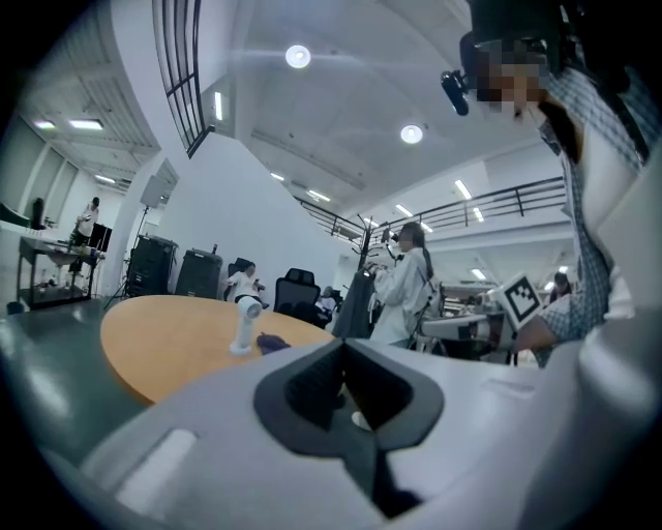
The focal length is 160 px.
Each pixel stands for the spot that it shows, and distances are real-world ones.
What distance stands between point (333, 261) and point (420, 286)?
110.87 inches

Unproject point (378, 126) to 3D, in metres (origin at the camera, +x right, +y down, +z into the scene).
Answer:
(1.242, -3.928, 3.558)

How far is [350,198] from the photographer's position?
713.8 centimetres

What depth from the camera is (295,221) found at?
3.173 metres

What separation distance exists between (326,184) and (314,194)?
828 mm

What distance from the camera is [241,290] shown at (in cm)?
219.4

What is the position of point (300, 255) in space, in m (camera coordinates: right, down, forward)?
(-0.721, -0.168, 3.223)

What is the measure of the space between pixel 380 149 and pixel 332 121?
68.07 inches

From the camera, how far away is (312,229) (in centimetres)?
338.2

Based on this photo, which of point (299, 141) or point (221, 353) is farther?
point (299, 141)

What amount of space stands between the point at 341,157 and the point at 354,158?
46.7 cm

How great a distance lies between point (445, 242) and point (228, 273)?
448.9 centimetres

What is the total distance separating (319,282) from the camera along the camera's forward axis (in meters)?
3.444

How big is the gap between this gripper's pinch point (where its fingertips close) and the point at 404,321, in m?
0.925

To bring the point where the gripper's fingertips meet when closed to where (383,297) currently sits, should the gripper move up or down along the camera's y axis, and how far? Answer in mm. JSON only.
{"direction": "down", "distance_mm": 167}

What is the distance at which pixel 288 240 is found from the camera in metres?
3.086

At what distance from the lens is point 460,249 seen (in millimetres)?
2822

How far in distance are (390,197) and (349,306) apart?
5611 mm

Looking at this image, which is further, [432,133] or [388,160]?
[388,160]

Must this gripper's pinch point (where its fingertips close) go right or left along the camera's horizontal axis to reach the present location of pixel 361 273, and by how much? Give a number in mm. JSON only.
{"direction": "right", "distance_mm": 192}

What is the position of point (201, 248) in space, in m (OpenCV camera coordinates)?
(-2.316, -0.246, 2.215)

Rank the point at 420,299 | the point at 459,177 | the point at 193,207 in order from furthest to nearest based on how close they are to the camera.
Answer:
the point at 459,177 > the point at 193,207 > the point at 420,299

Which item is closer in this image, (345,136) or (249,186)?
(249,186)

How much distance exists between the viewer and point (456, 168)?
3.464 metres

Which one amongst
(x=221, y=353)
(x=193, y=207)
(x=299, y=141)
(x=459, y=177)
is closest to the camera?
(x=221, y=353)

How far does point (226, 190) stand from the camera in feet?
8.039

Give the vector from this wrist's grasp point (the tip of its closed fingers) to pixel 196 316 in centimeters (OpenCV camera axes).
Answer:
(-59.8, 17.3, 40.5)
